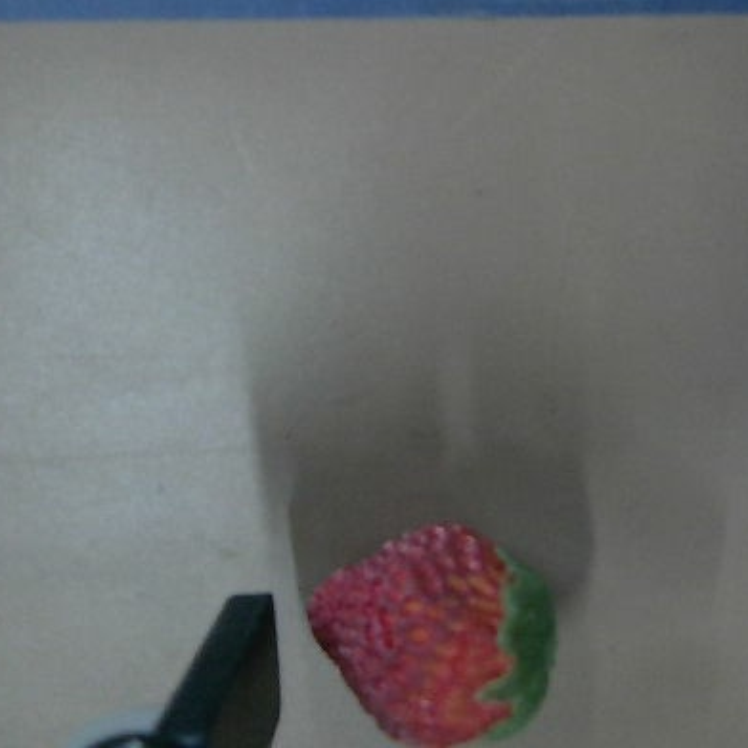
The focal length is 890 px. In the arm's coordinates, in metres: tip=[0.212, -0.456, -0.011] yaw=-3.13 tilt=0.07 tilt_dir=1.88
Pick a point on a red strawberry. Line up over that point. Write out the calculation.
Red strawberry: pixel (435, 628)
Where the gripper would land: (537, 611)
Offset right in the picture: about -0.018 m
Offset up in the picture: about 0.014 m
Picture right, in the arm's axes = (cos(yaw), sin(yaw)) = (cos(-3.13), sin(-3.13)) = (-1.000, -0.012)
Picture up, in the arm's axes = (-sin(yaw), cos(yaw)) = (0.012, -1.000)
Move = offset right * picture right + offset up * picture up = -0.018 * (-1.000, -0.012) + 0.014 * (0.012, -1.000) = (0.018, -0.014) m
Goal = tip + move = (0.212, -0.456) + (0.018, -0.014) = (0.230, -0.470) m
Distance to move = sqrt(0.018^2 + (-0.014)^2) = 0.023 m
Already lined up (within 0.02 m)? 0.023 >= 0.02, so no
